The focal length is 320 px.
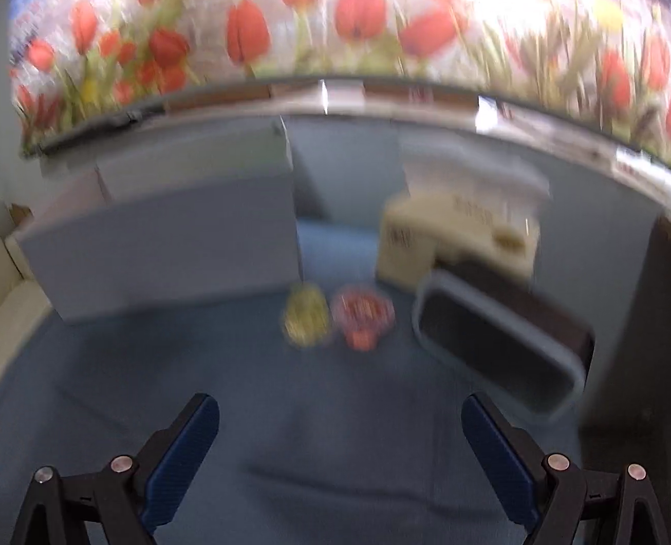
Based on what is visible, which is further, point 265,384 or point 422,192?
point 422,192

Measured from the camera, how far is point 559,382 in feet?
0.507

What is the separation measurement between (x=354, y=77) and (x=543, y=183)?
242mm

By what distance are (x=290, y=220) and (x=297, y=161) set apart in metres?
0.223

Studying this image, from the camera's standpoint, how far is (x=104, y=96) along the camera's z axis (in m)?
0.371

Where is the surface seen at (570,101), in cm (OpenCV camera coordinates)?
(28.1, -21.9, 26.3)

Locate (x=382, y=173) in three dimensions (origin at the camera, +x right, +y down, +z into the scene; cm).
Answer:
(6.5, -13.9, 42.6)

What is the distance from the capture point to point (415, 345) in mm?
240

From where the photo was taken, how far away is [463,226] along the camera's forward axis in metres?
0.237

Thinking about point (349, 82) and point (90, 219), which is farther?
point (349, 82)

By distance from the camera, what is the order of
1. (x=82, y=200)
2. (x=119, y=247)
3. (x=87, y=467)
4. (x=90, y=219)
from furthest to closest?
(x=82, y=200)
(x=119, y=247)
(x=90, y=219)
(x=87, y=467)

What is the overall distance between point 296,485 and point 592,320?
59.8cm

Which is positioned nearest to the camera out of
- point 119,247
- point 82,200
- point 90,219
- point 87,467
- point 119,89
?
point 87,467

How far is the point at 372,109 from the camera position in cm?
39.9

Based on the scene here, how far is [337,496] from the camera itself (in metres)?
0.149

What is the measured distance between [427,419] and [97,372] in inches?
10.74

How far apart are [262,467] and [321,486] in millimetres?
38

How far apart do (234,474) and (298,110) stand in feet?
1.409

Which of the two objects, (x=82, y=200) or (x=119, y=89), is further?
(x=119, y=89)

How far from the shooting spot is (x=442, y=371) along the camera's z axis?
0.718 feet

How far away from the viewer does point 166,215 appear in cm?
22.5

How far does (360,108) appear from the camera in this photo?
0.401 metres

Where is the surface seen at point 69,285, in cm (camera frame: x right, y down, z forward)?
(-26.6, 0.4, 23.3)
